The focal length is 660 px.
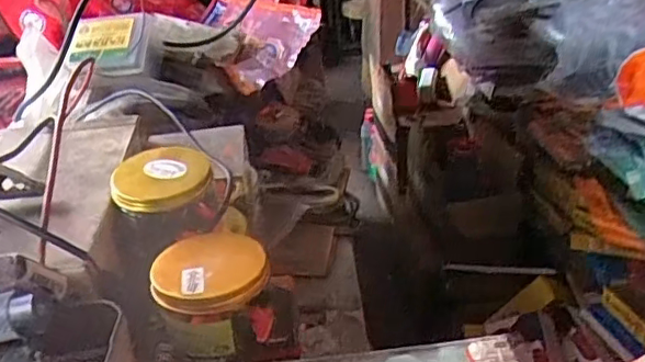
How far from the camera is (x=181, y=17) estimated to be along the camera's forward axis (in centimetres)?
104.3

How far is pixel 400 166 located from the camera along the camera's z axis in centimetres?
218.1

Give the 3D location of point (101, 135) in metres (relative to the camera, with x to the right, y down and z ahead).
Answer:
(-0.219, -0.045, 0.650)

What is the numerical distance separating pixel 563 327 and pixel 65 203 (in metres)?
1.11

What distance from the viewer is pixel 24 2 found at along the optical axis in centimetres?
100.1

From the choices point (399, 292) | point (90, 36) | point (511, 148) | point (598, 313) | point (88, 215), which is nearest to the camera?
point (88, 215)

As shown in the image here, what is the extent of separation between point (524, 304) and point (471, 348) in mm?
1066

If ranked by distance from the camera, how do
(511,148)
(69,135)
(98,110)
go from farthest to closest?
(511,148) → (98,110) → (69,135)

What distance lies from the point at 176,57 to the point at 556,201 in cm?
100.5

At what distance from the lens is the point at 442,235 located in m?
1.76

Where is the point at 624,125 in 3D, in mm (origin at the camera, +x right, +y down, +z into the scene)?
(562, -103, 1219)

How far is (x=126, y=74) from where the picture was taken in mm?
865

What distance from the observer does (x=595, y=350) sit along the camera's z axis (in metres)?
1.31

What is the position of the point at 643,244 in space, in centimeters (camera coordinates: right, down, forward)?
(52.5, 10.3, 107.3)

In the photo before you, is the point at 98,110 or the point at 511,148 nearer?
the point at 98,110

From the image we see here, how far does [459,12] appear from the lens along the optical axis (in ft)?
7.19

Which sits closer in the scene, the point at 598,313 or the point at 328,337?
the point at 328,337

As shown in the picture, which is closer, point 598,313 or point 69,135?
point 69,135

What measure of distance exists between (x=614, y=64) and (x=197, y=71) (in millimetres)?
950

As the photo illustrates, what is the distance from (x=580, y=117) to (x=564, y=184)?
6.25 inches

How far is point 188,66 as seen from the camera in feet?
3.12

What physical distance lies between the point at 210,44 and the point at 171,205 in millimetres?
517

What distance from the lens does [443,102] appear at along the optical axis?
2428mm
